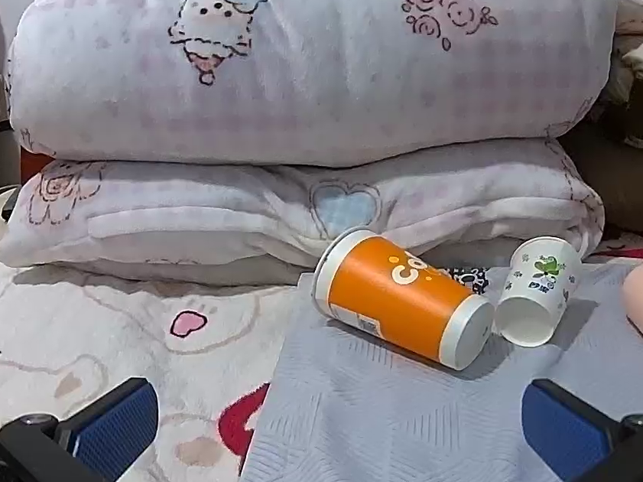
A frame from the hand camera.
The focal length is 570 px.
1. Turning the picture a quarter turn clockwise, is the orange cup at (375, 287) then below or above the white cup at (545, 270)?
above
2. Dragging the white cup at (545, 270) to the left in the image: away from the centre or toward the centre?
toward the centre
